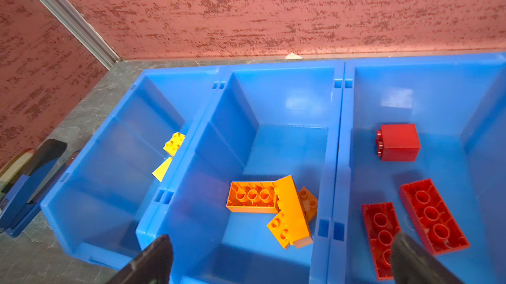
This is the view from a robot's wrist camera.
Is the red lego at (438, 231) wider than 20 millimetres in width? (yes/no) -> Yes.
The camera is staying still. Which way should the red lego at (438, 231) move so it's centred from side to side in the photo? -> left
To get the red lego at (438, 231) over to the orange lego at (252, 196), would it have to go right or left in the image? -> left
